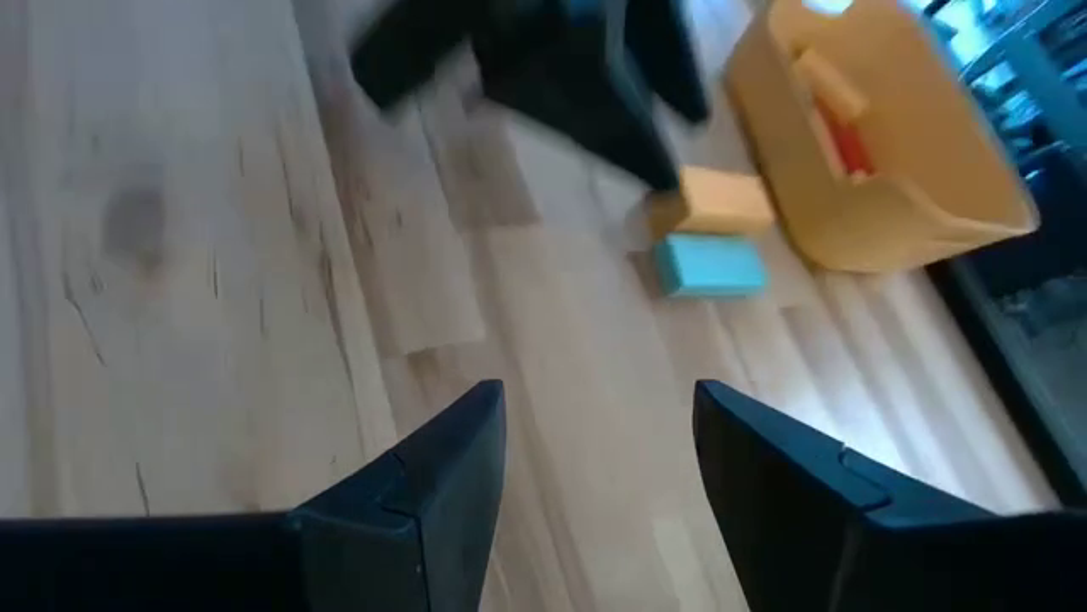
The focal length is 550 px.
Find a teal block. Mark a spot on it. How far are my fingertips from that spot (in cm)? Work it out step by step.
Where the fingertips would meet: at (607, 402), depth ≈ 10.9 cm
Teal block: at (707, 264), depth ≈ 27.6 cm
Forward = object depth - fingertip depth = 27.6 - 10.9 = 16.7 cm
Right of the fingertips ≈ 6.6 cm
Down from the fingertips ≈ -4.1 cm
Distance = sqrt(forward^2 + right^2 + down^2) = sqrt(16.7^2 + 6.6^2 + (-4.1)^2) = 18.4 cm
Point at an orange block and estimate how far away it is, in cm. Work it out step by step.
Pixel: (719, 204)
Edge pixels: (650, 204), (767, 198)
Size in the image = sqrt((767 - 650)^2 + (204 - 198)^2) = 117 px
Physical size ≈ 6.5 cm
Distance = focal length * physical size / size in the image = 550 * 6.5 / 117 = 30.6 cm
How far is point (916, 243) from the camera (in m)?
0.308
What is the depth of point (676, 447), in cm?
24.1
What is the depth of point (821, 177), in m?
0.316
